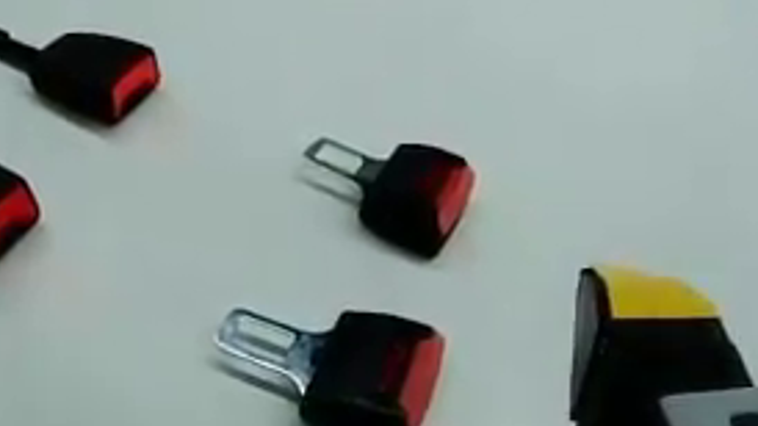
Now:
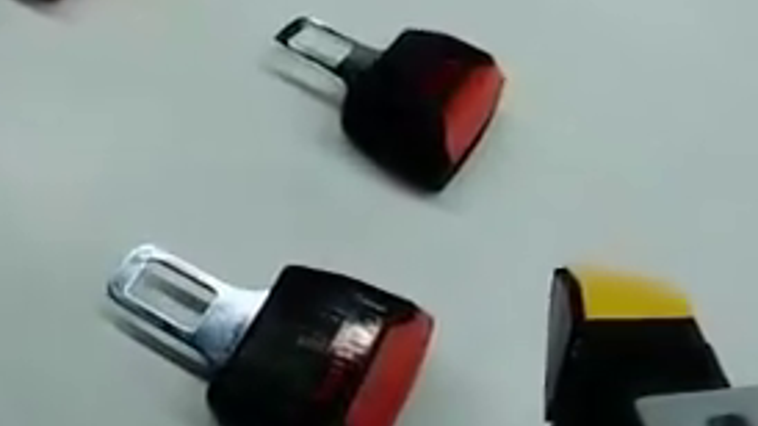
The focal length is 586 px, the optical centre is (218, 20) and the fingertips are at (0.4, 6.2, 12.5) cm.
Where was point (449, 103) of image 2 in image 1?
[439, 196]
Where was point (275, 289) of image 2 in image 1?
[336, 328]
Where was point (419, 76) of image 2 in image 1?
[415, 177]
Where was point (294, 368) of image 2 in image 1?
[360, 374]
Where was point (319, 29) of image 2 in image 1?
[337, 146]
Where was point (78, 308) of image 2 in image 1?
[187, 359]
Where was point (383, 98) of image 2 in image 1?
[389, 195]
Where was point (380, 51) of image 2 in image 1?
[384, 161]
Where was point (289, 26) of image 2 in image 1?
[313, 145]
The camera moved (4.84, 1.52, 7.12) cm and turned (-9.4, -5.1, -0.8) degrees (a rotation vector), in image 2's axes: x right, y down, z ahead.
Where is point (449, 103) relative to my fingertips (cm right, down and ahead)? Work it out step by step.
Same point in image 1: (439, 196)
Lens distortion: too large to triangulate
Estimated depth: about 18.4 cm
Right of the camera: about 7.7 cm
Down from the camera: about 2.8 cm
From the fingertips = (right, down, depth) - fingertips = (7.7, 2.8, 18.4) - (0.4, 6.2, 12.5) = (7.3, -3.4, 5.9) cm
If I closed now, would that point be between the fingertips? no
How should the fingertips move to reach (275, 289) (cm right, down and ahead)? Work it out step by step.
Same point in image 1: (336, 328)
Lens distortion: too large to triangulate
Estimated depth: about 13.9 cm
Right of the camera: about 1.5 cm
Down from the camera: about 6.9 cm
From the fingertips = (right, down, depth) - fingertips = (1.5, 6.9, 13.9) - (0.4, 6.2, 12.5) = (1.1, 0.7, 1.4) cm
If I closed now, would that point be between the fingertips? maybe
